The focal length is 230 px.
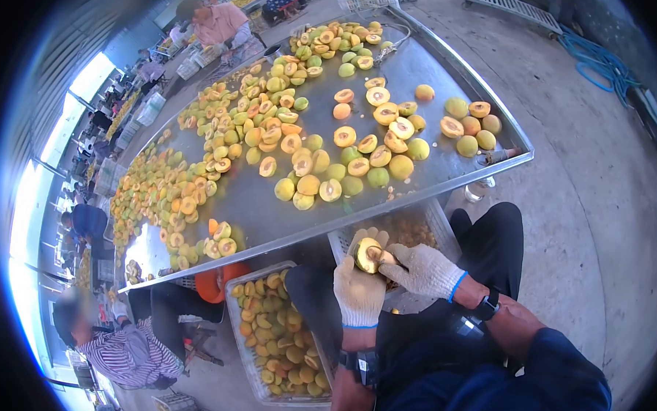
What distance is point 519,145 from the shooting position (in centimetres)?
43.7

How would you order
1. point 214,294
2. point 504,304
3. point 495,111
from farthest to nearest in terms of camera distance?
point 214,294 > point 495,111 > point 504,304

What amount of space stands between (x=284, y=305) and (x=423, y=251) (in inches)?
22.33

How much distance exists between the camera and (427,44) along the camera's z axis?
27.73 inches

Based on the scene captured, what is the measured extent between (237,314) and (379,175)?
0.752m

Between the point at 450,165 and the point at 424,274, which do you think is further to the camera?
the point at 450,165

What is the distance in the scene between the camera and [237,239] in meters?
0.707

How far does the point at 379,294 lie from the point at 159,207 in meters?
1.054

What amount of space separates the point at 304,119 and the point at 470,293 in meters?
0.727

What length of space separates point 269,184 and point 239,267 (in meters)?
0.520

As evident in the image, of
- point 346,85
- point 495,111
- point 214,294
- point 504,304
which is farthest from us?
point 214,294

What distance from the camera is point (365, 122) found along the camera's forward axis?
654mm

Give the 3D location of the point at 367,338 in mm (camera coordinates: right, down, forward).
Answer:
(65, 237, 349)

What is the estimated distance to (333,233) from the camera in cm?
74.5

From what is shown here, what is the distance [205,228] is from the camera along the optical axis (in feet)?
2.570

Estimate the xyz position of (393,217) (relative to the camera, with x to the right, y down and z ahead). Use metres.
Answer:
(0.275, 0.050, 0.931)

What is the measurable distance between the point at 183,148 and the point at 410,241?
1.272 m

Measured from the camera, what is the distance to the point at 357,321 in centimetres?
35.6

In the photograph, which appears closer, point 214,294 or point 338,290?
point 338,290

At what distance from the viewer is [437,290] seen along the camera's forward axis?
0.315m

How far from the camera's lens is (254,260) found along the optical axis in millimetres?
1078

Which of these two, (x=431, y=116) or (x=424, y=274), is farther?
(x=431, y=116)

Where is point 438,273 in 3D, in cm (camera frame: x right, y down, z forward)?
(17.7, 11.0, 32.2)
